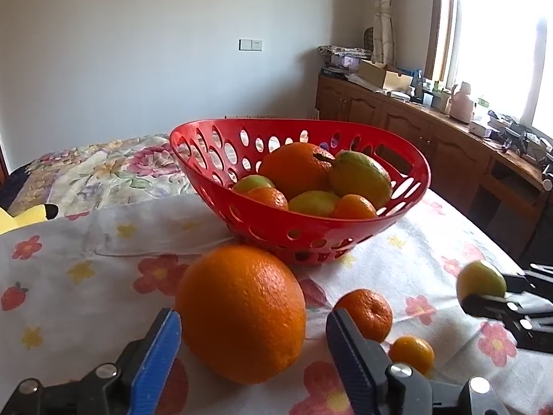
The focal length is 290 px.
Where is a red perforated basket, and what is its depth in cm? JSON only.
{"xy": [216, 152], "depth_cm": 30.9}
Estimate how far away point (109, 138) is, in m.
1.787
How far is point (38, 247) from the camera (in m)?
0.256
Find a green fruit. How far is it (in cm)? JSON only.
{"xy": [354, 173], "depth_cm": 24.7}
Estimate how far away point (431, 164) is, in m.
1.258
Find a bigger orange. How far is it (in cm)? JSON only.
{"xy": [239, 304], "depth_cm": 13.7}
